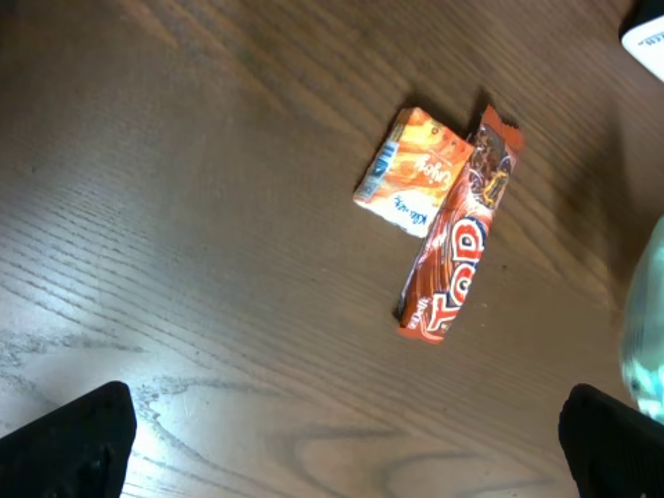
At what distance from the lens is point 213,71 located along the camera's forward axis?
0.897ft

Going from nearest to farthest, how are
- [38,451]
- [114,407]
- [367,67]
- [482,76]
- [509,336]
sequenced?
1. [38,451]
2. [114,407]
3. [367,67]
4. [482,76]
5. [509,336]

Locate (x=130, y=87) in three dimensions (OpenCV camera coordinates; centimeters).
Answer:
(-11.7, -9.4, 26.3)

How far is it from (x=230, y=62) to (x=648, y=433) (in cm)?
27.5

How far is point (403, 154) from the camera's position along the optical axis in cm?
29.0

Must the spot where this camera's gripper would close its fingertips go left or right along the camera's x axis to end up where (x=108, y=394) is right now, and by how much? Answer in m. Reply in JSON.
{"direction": "left", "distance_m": 0.048}

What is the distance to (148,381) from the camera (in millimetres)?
306

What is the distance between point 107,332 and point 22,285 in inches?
2.17

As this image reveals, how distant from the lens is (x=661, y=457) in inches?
2.55

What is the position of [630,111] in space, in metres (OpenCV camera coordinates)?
(0.251, -0.116, 0.367)

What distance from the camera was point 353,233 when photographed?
1.061ft

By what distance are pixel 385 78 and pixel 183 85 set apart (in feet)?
0.428

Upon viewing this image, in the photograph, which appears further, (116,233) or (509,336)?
(509,336)

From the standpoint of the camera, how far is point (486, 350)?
38.3 cm

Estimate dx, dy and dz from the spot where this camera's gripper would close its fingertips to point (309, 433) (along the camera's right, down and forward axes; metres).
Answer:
(-0.020, 0.111, 0.257)

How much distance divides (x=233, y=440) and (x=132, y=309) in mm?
125

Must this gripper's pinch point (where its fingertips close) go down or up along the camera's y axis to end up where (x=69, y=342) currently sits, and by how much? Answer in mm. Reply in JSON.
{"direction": "down", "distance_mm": 25}

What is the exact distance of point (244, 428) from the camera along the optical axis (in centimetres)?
33.5

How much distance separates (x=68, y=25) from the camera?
24.8 cm

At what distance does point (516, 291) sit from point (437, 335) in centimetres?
9.0

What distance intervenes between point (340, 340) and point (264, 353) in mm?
58

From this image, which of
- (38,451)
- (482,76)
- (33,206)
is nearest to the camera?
(38,451)

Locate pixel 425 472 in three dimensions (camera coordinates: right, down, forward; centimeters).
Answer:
(8.3, 19.9, 39.5)

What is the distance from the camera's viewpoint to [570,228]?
0.378m

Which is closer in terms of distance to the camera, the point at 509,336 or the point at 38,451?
the point at 38,451

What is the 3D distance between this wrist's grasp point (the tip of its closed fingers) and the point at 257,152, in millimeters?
225

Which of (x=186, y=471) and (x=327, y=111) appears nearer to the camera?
(x=327, y=111)
